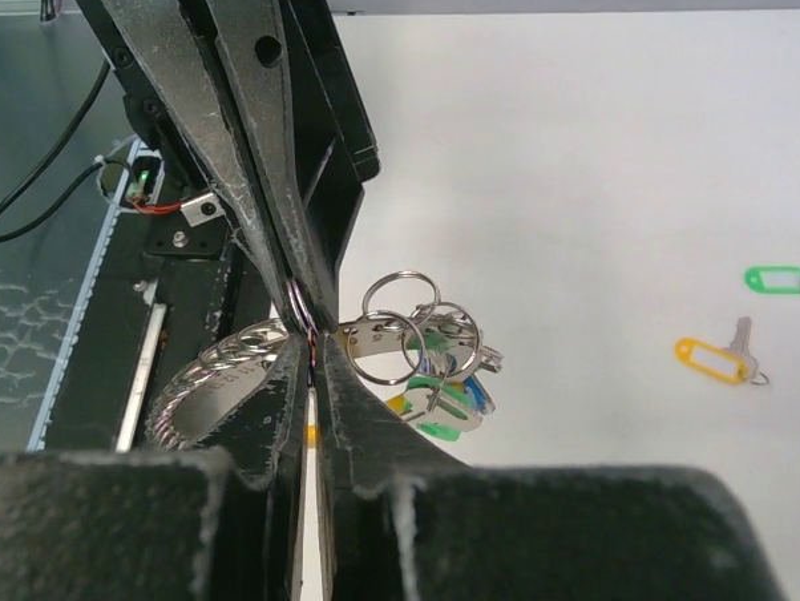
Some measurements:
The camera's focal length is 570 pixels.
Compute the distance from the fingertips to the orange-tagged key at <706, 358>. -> My estimate: 39.7 centimeters.
